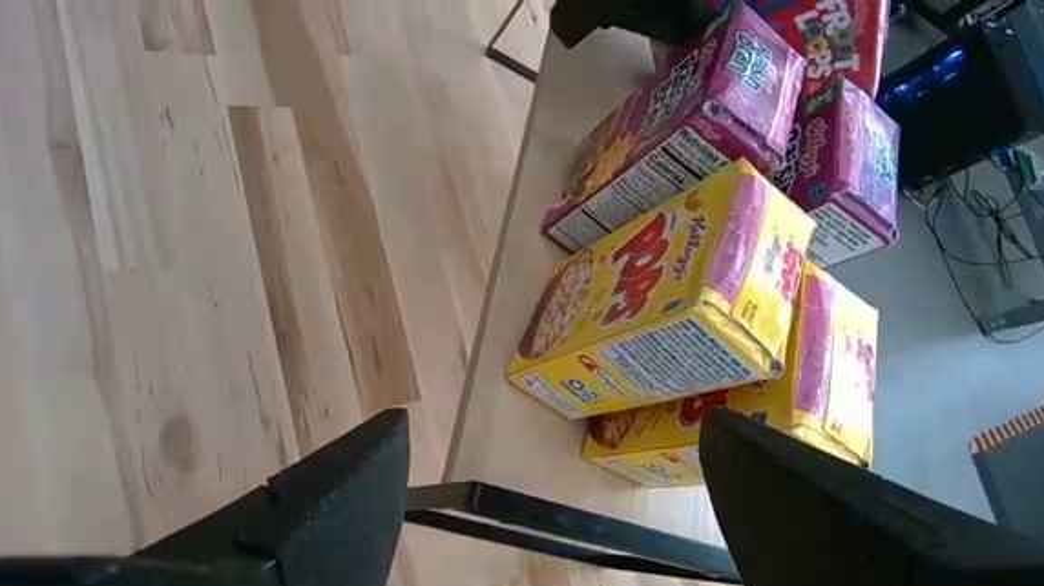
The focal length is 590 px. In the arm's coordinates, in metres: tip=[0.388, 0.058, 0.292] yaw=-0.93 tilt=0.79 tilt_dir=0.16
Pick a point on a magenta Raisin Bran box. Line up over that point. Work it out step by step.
Magenta Raisin Bran box: pixel (707, 115)
Where the gripper would land: (321, 496)
Gap right in the picture: about 0.090 m
Gap up in the picture: about 0.129 m
Picture right, in the arm's axes = (cos(yaw), sin(yaw)) = (cos(-0.93), sin(-0.93)) = (0.598, -0.802)
Picture up, in the arm's axes = (-sin(yaw), cos(yaw)) = (0.802, 0.598)
Move = gap right * picture right + gap up * picture up = 0.090 * (0.598, -0.802) + 0.129 * (0.802, 0.598) = (0.157, 0.005) m
Goal = tip + move = (0.388, 0.058) + (0.157, 0.005) = (0.545, 0.063) m
Length of the move = sqrt(0.157^2 + 0.005^2) = 0.157 m
Lined up already (within 0.02 m)? 0.157 >= 0.02, so no
